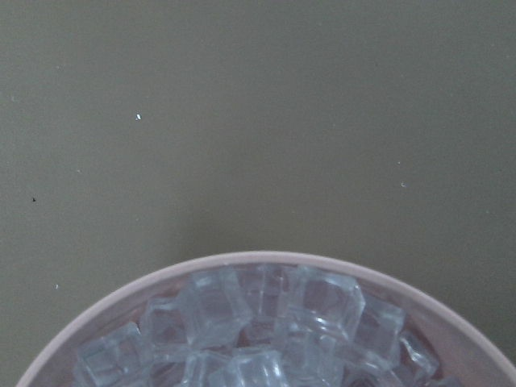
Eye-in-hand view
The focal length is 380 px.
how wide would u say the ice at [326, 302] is 3.0 centimetres
